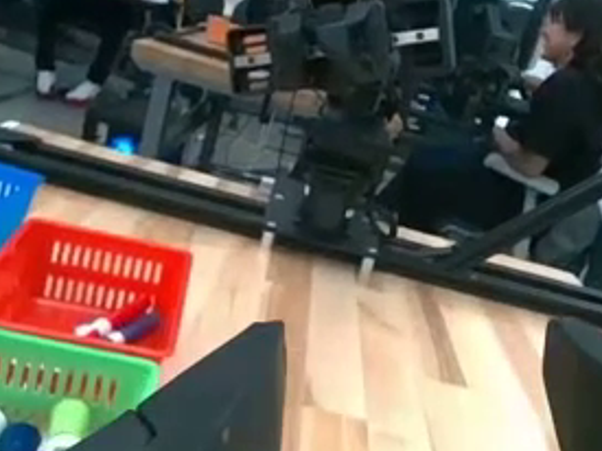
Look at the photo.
nearer item, point (351,351) vs point (576,421): Point (576,421).
point (174,9) distance from lens: 3.999m.
viewer distance to point (305,86): 0.567m.
point (541,110) camera depth: 2.121m.
